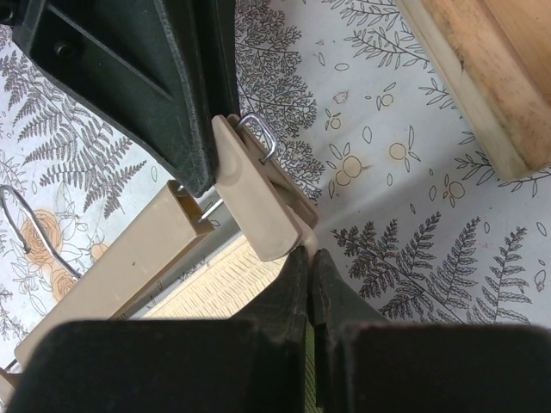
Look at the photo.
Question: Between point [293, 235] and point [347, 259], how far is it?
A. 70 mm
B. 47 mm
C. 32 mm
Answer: A. 70 mm

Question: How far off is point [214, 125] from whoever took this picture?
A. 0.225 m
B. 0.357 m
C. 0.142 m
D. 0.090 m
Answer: C. 0.142 m

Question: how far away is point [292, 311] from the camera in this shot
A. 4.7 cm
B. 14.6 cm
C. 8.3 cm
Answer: C. 8.3 cm

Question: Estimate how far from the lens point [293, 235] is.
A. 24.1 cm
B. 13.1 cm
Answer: B. 13.1 cm

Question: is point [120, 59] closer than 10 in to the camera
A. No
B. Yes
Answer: B. Yes

